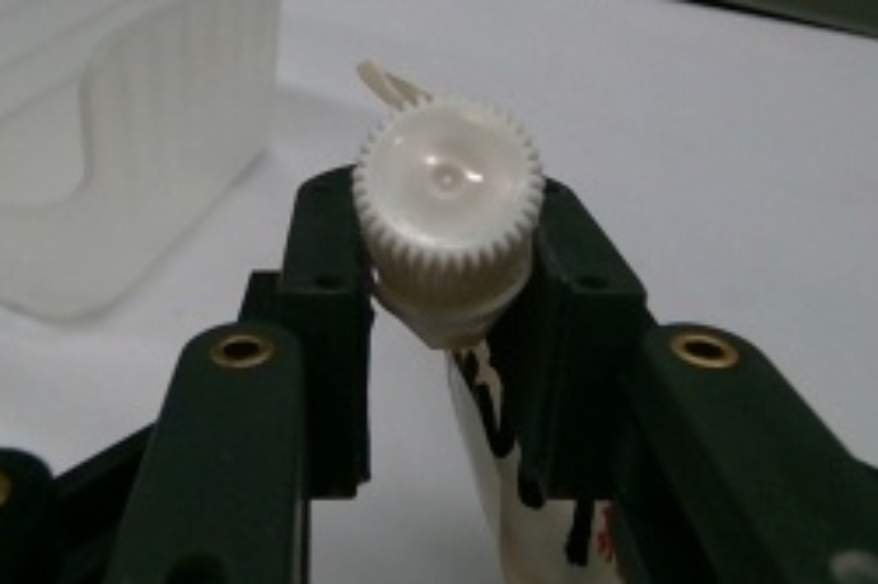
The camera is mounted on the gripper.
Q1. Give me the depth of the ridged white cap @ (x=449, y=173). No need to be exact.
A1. About 9 cm from the camera.

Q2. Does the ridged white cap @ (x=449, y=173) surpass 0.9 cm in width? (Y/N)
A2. Y

